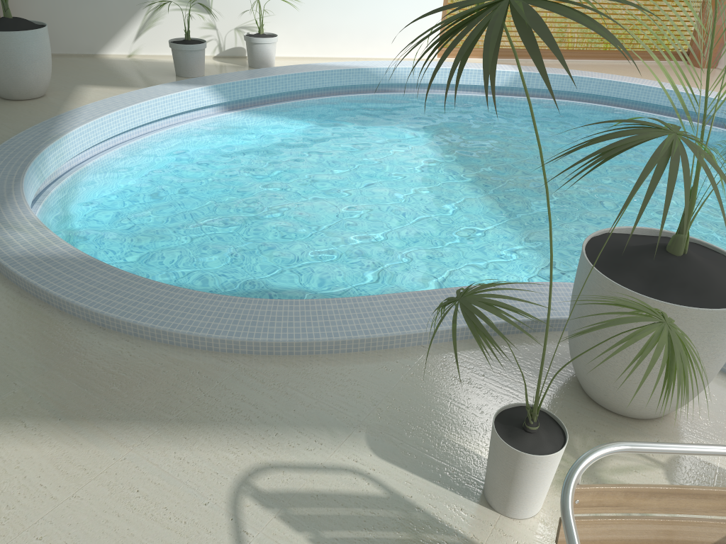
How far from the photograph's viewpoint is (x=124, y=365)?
274 cm

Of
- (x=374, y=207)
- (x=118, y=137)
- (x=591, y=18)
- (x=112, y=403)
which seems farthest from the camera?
(x=118, y=137)

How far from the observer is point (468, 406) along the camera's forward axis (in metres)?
2.64

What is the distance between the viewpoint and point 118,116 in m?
5.66

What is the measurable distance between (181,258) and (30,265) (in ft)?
3.23

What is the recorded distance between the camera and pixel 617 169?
19.8 ft

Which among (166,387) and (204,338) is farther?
(204,338)

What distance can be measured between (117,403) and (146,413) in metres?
0.14

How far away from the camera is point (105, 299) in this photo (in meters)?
3.03

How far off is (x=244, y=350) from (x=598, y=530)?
5.79 feet

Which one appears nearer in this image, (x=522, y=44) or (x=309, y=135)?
(x=309, y=135)

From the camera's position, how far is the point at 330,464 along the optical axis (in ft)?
7.63

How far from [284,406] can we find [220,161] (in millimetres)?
3548

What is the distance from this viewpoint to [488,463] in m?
2.16

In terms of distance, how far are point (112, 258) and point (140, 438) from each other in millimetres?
1963

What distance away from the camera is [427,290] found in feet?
10.7

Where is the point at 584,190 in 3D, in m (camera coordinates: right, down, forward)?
(1.95, -0.72, 5.54)

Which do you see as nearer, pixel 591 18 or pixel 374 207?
pixel 591 18

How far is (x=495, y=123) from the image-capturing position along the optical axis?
7.14 m

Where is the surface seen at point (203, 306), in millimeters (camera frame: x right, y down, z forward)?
(-771, 166, 3030)

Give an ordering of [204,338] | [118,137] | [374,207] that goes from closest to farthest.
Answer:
[204,338] → [374,207] → [118,137]

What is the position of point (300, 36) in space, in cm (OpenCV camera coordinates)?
(-80, -306, 816)

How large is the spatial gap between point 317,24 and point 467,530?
24.0ft
